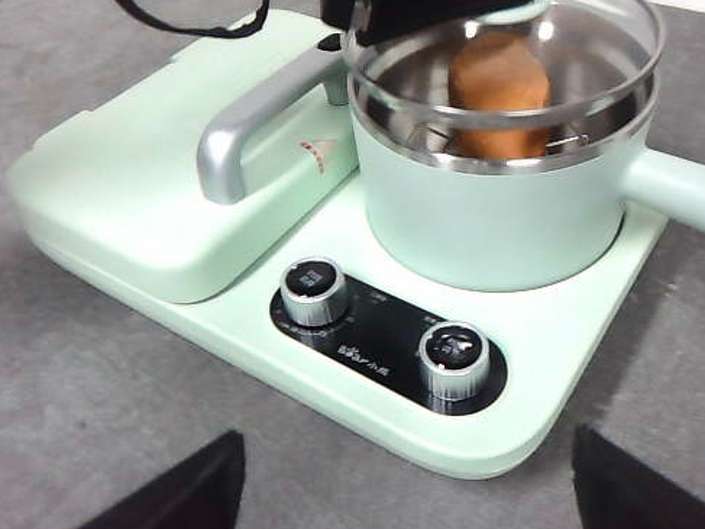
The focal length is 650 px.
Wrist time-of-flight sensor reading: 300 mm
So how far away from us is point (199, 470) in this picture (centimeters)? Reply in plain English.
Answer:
From where the picture was taken, point (199, 470) is about 10.4 centimetres away.
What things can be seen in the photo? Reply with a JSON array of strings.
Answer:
["pale green cooking appliance", "closed lid with silver handle", "pale green pot", "clear pot lid", "orange-brown object", "two control knobs", "black control panel", "black gripper parts"]
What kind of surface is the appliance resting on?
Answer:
It is resting on a grey, slightly mottled surface.
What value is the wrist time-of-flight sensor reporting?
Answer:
300 mm
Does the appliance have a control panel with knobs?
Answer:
Yes, it does.
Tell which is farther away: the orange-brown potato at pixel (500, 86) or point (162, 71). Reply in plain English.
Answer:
Out of the orange-brown potato at pixel (500, 86) and point (162, 71), the one further from the camera is point (162, 71).
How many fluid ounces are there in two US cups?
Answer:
16 fluid ounces
